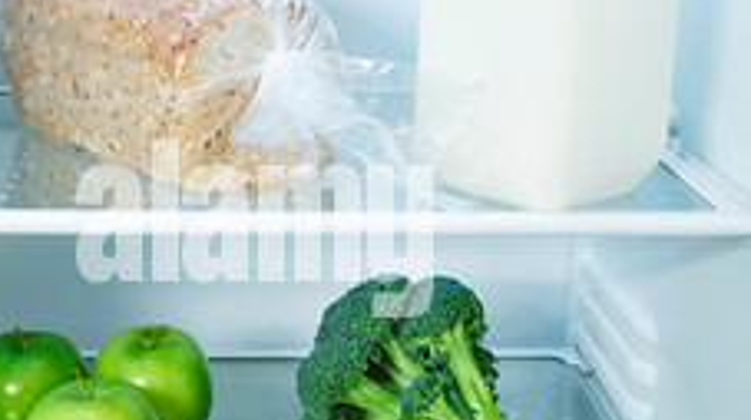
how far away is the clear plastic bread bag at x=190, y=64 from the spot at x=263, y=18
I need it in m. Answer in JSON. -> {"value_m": 0.049}
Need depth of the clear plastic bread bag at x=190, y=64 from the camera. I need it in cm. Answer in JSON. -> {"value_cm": 105.4}
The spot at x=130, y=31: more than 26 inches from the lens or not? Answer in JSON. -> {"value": true}
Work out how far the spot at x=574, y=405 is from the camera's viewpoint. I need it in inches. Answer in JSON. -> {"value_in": 50.9}
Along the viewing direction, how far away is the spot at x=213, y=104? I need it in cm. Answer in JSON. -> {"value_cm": 106.2}
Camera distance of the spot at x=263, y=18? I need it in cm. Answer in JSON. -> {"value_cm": 107.3}
